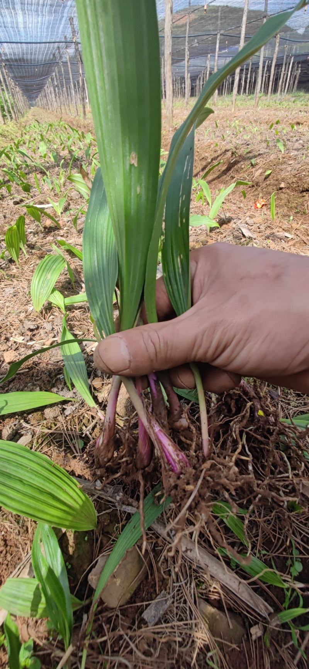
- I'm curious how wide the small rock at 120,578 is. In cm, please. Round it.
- Approx. 5 centimetres.
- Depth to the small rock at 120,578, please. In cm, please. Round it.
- Approx. 31 centimetres.
